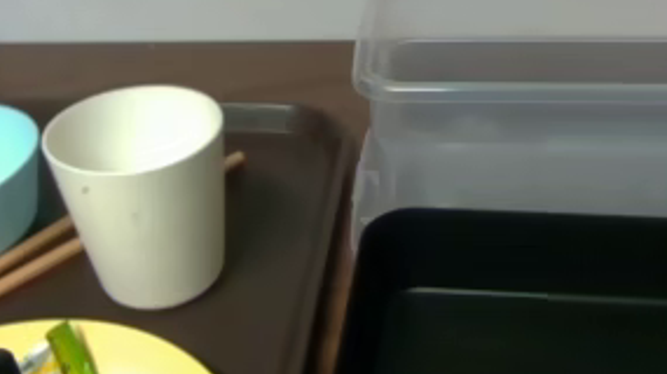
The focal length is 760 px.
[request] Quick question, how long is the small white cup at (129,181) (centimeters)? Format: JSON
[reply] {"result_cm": 10.1}
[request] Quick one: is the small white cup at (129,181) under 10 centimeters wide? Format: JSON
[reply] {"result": true}
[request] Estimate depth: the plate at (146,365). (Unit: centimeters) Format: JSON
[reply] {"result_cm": 30.8}
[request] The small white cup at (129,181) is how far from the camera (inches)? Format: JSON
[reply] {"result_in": 11.7}
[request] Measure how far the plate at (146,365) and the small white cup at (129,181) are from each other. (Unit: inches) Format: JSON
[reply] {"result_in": 3.0}
